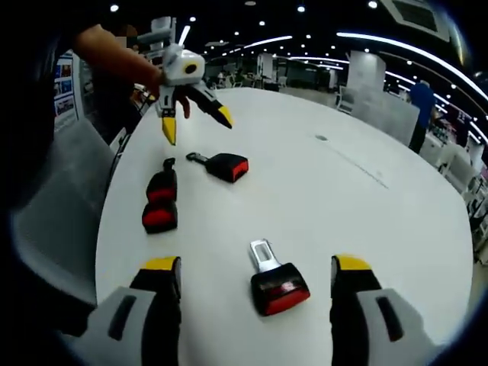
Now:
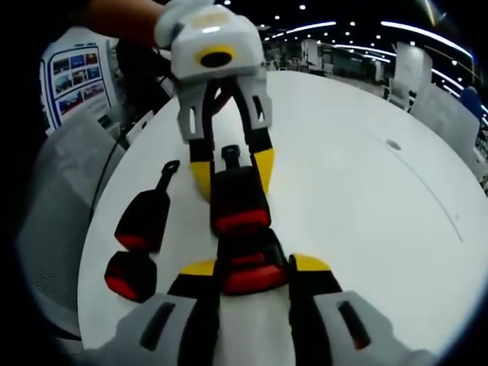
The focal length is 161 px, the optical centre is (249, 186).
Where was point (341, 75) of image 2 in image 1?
[295, 86]
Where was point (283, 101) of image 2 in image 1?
[239, 117]
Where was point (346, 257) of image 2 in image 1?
[282, 190]
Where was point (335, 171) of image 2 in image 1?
[274, 155]
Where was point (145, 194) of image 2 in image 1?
[160, 172]
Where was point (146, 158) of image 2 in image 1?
[143, 159]
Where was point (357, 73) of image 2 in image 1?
[311, 83]
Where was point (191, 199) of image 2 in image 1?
[188, 176]
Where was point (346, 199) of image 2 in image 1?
[280, 167]
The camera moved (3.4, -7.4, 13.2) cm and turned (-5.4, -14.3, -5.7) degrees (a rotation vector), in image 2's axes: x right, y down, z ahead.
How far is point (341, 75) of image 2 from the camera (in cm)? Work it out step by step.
Match in image 1: (295, 86)
Lens distortion: too large to triangulate
Estimated depth ≈ 384.2 cm
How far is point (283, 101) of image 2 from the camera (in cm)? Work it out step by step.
Match in image 1: (239, 117)
Lens distortion: too large to triangulate
Estimated depth ≈ 43.6 cm
